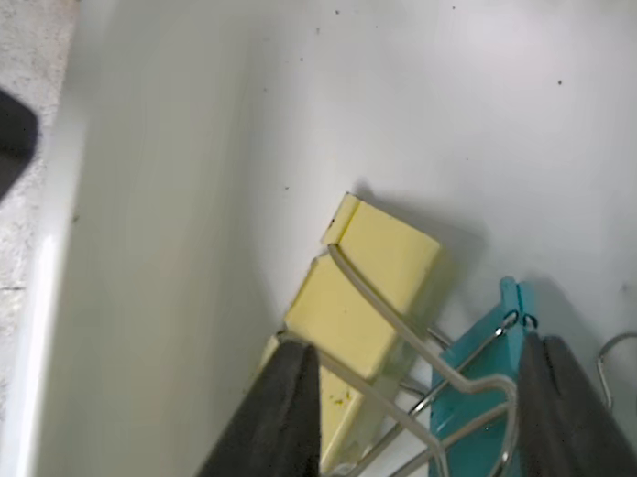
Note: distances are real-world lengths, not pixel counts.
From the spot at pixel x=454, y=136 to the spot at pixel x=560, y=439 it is 4 inches.
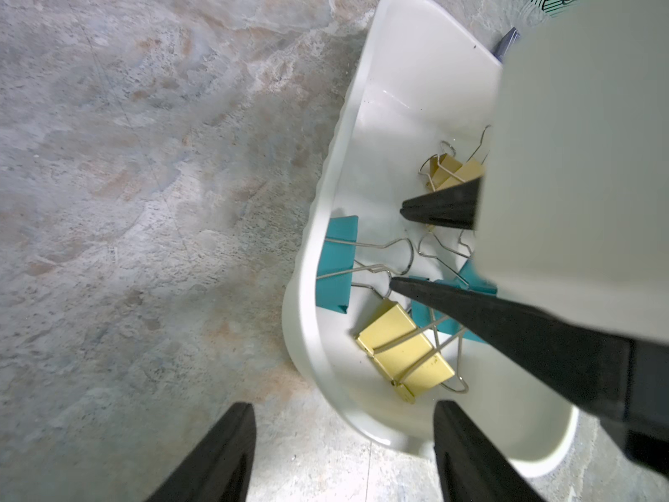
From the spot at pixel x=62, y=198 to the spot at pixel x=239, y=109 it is 4 inches.
